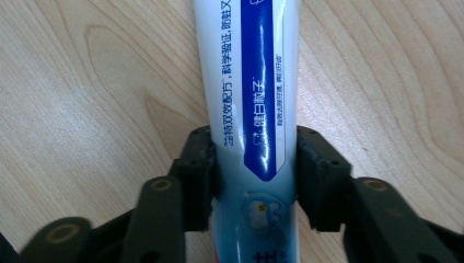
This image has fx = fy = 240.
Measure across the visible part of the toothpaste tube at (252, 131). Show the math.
Actual span ≈ 2.8 cm
Endpoints: (211, 131), (296, 131)
Span in pixels = 296 - 211 = 85 px
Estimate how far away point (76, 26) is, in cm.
11.2
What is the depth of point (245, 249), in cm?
7.5
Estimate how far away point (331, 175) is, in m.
0.07
